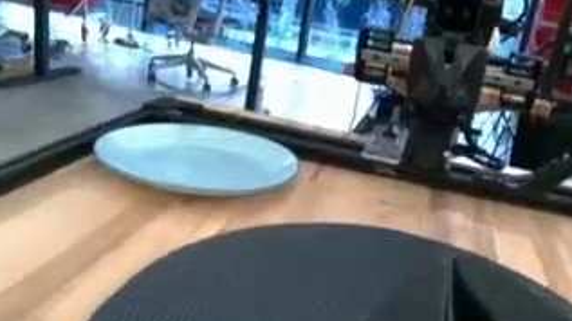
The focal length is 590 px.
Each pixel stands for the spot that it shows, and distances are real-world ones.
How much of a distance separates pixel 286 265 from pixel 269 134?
343 mm

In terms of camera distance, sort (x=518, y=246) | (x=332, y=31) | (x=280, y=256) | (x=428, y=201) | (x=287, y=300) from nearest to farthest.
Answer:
(x=287, y=300)
(x=280, y=256)
(x=518, y=246)
(x=428, y=201)
(x=332, y=31)

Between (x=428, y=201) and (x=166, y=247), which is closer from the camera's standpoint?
(x=166, y=247)

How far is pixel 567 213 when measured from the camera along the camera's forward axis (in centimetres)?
69.8

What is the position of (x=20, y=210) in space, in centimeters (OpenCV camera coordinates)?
(-21.8, 4.3, 54.1)

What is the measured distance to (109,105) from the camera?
142.79 inches

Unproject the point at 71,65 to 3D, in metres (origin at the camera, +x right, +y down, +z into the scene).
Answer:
(-1.349, -0.606, 4.131)

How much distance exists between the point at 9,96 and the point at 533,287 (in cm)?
353.0

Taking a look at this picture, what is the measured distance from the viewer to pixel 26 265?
45.7 centimetres

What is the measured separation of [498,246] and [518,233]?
5.5 cm

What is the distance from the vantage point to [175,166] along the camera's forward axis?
676 mm

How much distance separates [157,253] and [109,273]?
0.145ft

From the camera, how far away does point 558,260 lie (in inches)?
22.28

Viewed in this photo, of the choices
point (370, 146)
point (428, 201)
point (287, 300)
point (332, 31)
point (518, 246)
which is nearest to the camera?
point (287, 300)

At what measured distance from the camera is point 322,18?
13.313 ft

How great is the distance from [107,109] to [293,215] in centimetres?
316.5

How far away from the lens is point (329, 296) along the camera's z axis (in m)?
0.451

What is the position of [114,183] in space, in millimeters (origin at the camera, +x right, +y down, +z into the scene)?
(-164, 23, 619)

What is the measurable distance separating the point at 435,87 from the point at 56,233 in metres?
0.415

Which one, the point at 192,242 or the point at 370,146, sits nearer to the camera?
the point at 192,242

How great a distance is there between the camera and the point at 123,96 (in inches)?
151.78

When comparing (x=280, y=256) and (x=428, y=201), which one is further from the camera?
(x=428, y=201)

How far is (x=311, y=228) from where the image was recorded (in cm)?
56.7
